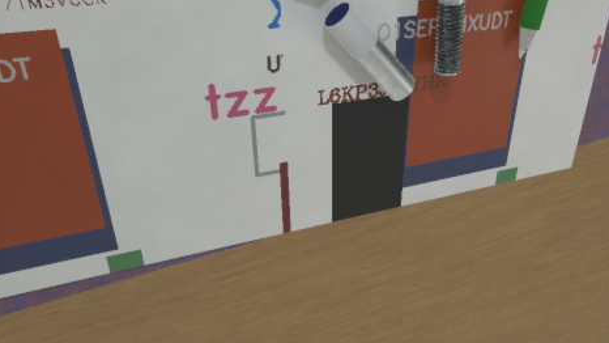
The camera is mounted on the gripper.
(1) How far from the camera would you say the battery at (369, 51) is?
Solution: 298 mm
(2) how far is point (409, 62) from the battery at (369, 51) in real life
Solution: 44 mm
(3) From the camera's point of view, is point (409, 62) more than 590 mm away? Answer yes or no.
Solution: No
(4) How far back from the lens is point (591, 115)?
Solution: 409 mm
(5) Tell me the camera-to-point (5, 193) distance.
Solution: 290 mm
